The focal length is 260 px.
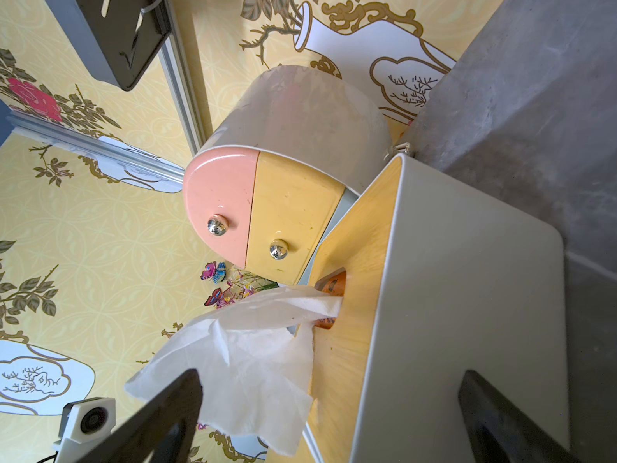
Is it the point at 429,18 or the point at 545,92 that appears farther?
the point at 429,18

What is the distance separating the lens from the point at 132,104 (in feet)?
2.048

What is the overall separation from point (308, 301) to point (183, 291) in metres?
0.695

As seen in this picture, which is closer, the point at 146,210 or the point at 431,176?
the point at 431,176

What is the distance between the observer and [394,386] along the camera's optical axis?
89 mm

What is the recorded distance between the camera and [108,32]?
294 millimetres

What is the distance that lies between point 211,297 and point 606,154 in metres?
0.774

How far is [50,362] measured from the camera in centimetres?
63.2

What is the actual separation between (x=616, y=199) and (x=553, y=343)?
0.224 ft

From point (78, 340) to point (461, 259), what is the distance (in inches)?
33.42

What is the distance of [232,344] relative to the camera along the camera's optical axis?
131mm

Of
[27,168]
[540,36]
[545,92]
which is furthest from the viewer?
[27,168]

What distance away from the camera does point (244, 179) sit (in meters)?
0.261

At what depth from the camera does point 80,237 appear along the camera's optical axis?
0.723 metres

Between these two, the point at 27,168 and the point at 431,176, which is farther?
the point at 27,168

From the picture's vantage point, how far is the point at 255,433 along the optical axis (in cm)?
11.9

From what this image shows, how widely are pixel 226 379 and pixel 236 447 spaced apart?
69.3cm

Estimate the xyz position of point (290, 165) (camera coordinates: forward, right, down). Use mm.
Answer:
(243, -15, -56)

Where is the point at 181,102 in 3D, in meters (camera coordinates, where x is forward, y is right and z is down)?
(0.522, -0.241, -0.230)

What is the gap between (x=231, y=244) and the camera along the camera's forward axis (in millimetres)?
331

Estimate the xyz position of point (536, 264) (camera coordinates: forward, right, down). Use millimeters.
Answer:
(113, 104, 14)

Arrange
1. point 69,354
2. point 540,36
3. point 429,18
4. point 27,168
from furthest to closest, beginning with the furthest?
point 27,168 → point 69,354 → point 429,18 → point 540,36

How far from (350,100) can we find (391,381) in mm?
309
